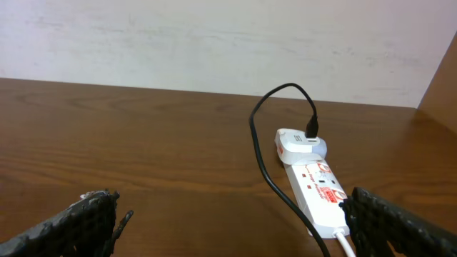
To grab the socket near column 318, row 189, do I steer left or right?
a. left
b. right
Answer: b
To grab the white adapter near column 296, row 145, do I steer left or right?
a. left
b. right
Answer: b
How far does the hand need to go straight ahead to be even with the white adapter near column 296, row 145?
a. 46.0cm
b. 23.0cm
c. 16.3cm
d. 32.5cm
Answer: b
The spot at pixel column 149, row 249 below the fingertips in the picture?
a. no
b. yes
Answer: b
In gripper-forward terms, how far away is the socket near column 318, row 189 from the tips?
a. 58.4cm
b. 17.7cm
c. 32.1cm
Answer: b
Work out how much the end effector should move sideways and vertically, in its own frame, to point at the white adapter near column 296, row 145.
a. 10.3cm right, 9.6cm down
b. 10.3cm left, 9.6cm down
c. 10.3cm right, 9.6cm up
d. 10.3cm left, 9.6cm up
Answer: a
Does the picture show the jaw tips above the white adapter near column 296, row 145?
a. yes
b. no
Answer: b
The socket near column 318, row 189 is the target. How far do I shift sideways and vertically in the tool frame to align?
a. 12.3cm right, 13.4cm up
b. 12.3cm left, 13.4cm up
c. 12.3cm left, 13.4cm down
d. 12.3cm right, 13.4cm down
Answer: d
